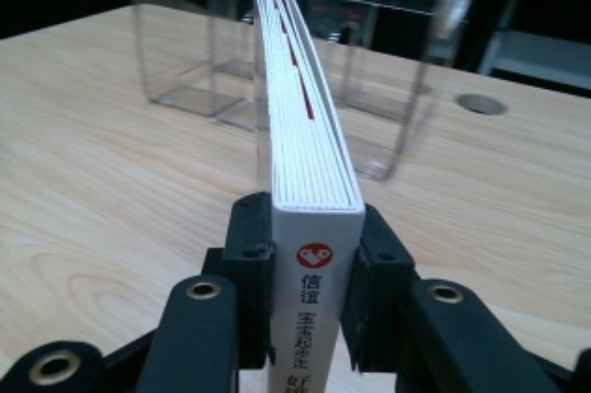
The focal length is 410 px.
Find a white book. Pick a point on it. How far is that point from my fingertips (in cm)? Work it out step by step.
Where the fingertips would meet: pixel (299, 239), depth ~ 11.2 cm
White book: pixel (316, 196), depth ~ 7.5 cm
Ahead = object depth - fingertip depth = 7.5 - 11.2 = -3.7 cm
Right of the fingertips ~ 0.0 cm
Down from the fingertips ~ -1.0 cm
Distance = sqrt(ahead**2 + right**2 + down**2) = sqrt((-3.7)**2 + 0.0**2 + (-1.0)**2) = 3.8 cm
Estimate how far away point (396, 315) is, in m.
0.075
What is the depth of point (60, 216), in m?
0.257
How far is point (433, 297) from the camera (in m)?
0.069
